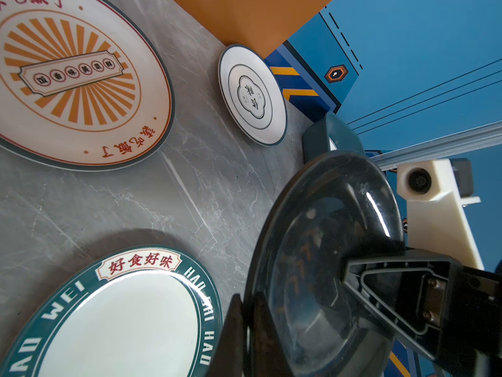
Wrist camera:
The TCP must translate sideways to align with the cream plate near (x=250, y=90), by 0.3 centimetres right.
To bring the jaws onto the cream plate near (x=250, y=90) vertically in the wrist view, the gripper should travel 5.7 centimetres up.
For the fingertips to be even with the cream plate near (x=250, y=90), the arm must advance 36.9 centimetres.
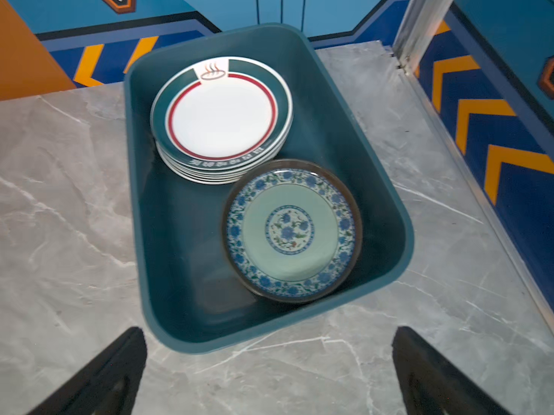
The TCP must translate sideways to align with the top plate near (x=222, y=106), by 6.8 centimetres left.
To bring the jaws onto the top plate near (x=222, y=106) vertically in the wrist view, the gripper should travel 3.5 centimetres up.
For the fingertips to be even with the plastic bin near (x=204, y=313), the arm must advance 12.5 centimetres.
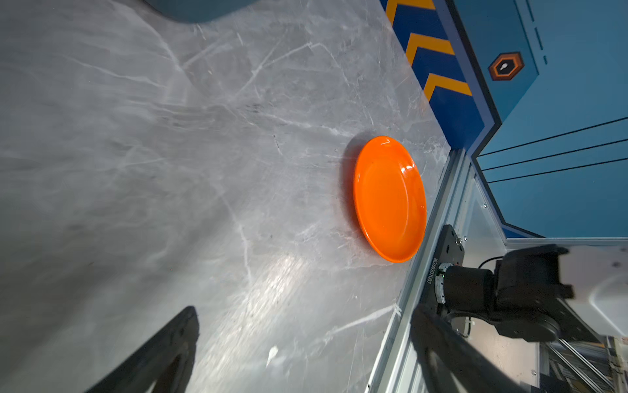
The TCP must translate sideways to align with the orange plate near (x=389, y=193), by 11.2 centimetres right.
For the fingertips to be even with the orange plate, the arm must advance 20.3 centimetres.
